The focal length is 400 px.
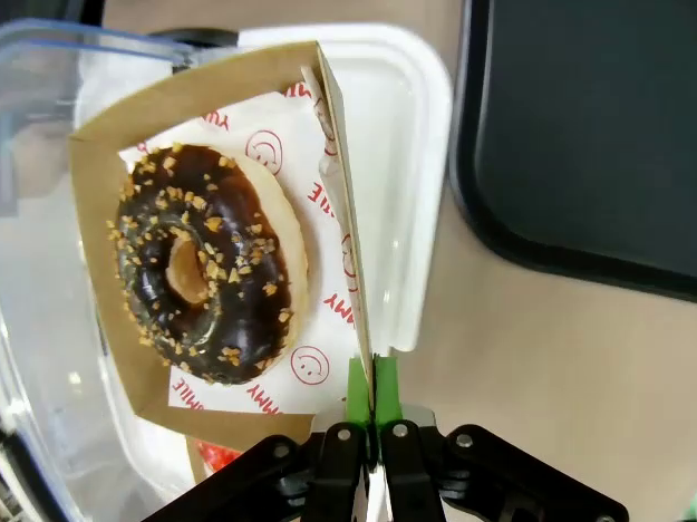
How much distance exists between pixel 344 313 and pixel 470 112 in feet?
0.441

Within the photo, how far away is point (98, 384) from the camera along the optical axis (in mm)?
362

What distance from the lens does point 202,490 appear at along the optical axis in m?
0.081

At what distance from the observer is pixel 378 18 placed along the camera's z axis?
0.209 metres

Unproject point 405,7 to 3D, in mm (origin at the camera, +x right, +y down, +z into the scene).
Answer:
(33, -148, 202)

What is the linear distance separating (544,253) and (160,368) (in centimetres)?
21.6

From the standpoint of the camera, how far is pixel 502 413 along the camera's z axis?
0.252 m

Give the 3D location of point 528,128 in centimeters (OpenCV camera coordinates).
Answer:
(9.9, -7.3, 20.0)

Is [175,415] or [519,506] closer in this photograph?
[519,506]

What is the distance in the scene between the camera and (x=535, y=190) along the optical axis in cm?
20.8

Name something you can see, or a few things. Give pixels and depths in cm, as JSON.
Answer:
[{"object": "cardboard holder", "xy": [107, 125], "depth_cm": 13.7}]

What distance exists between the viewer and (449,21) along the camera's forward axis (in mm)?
197

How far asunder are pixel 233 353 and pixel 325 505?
6.5 cm

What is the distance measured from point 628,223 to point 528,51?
113 millimetres

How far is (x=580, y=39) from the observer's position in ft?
0.573

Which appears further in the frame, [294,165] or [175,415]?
[175,415]

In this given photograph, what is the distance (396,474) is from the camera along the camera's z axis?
8.2cm

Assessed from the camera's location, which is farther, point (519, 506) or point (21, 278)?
point (21, 278)
